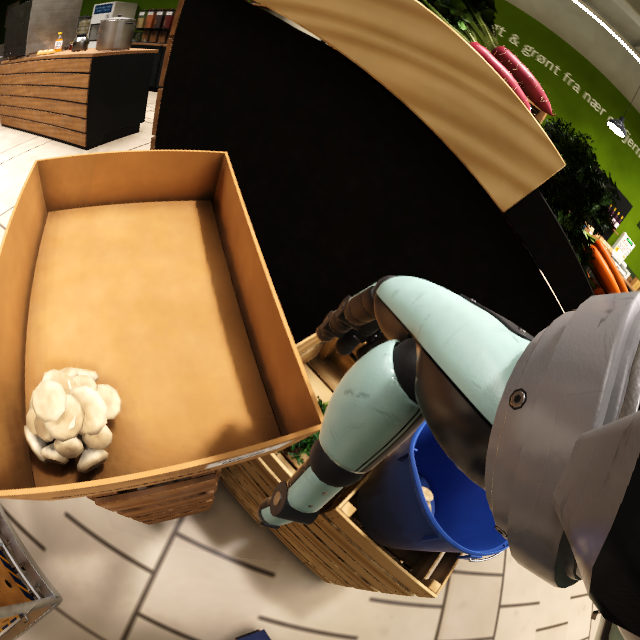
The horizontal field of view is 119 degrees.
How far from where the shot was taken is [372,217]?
58.5 cm

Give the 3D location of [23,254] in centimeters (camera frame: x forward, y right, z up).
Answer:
(24.1, -35.4, 7.8)

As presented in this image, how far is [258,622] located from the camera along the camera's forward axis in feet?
1.899

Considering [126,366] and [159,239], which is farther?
[159,239]

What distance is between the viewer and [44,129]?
1743mm

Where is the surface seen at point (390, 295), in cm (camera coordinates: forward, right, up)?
(11.5, 2.7, 0.9)

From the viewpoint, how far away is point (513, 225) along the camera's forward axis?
1.459ft

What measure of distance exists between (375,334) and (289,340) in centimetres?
9.1

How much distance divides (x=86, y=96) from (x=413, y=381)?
116.93 inches

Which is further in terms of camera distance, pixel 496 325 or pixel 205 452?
pixel 205 452

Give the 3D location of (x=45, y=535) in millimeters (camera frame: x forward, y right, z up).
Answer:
(490, -818, -642)

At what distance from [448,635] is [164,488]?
118.9 centimetres

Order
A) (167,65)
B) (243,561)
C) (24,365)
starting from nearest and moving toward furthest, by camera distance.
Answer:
(24,365)
(167,65)
(243,561)

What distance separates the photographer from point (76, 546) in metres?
0.523

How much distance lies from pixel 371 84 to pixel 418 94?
0.103 metres

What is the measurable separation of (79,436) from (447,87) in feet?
2.027

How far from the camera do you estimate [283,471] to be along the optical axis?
0.449 metres

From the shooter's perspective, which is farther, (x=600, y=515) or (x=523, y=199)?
(x=523, y=199)

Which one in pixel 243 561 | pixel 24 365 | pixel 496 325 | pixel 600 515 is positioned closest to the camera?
pixel 600 515

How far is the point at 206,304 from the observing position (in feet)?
1.186

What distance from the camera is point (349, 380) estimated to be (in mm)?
95

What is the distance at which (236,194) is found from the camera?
0.362 metres

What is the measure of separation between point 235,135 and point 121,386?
1.723 ft
